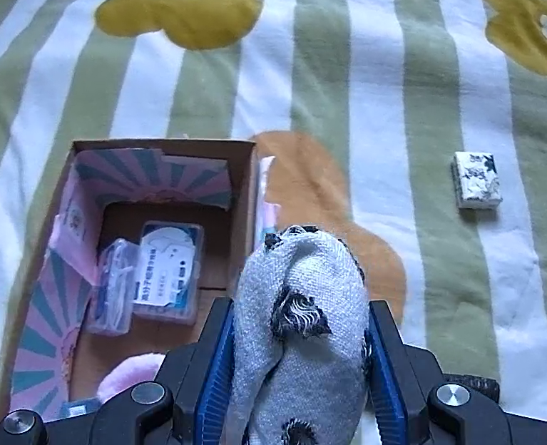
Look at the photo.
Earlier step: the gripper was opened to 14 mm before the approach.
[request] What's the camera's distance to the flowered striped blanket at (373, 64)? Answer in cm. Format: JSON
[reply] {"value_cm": 50.3}
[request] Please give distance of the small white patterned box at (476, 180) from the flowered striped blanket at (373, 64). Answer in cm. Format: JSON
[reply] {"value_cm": 19.1}
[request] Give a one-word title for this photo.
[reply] Packing
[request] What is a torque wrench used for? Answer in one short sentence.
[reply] It tightens a bolt or nut to a set torque.
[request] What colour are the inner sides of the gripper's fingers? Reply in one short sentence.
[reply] The inner sides of the gripper's fingers are blue.
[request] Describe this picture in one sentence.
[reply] A gripper holds a grey and black fabric item over a striped, flower-patterned cloth, next to an open cardboard box with a few things inside.
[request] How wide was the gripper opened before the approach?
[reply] 14 mm
